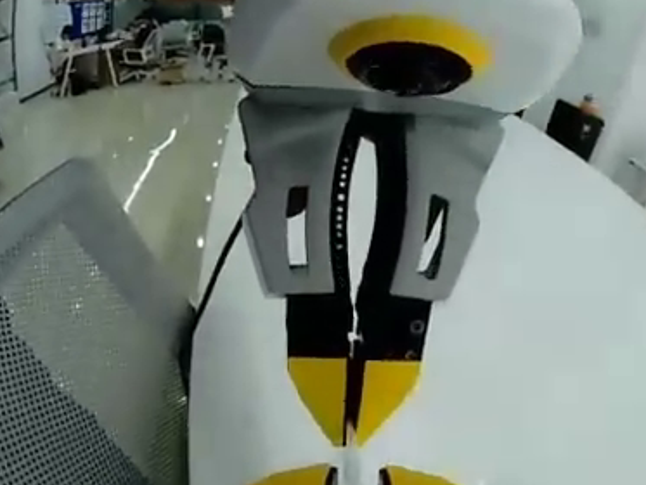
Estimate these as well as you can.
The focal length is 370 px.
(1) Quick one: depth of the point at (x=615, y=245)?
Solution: 554 mm
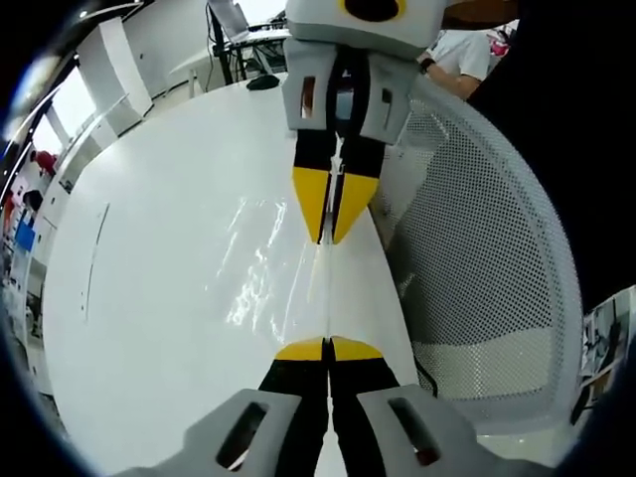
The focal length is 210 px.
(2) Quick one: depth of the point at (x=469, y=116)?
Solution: 161 mm
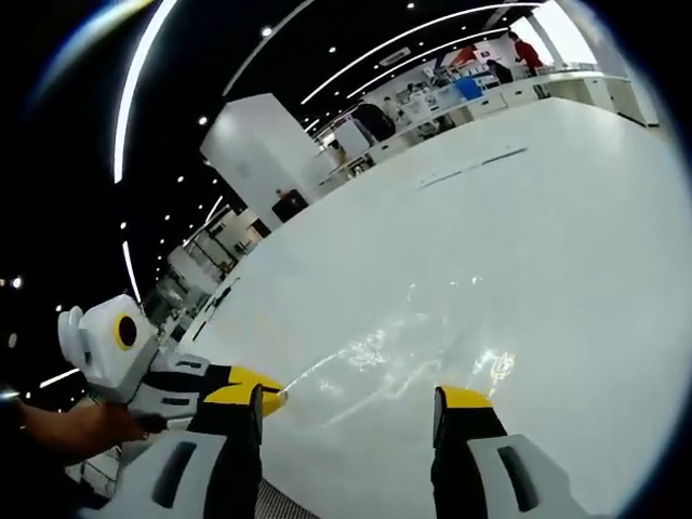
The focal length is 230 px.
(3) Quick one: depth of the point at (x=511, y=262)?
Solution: 188 mm
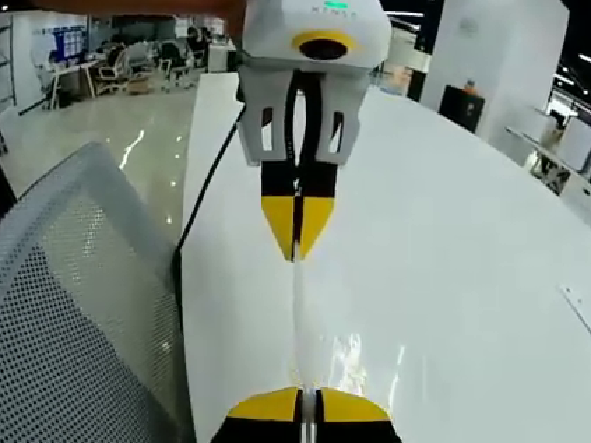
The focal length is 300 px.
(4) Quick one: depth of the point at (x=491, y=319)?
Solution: 299 mm
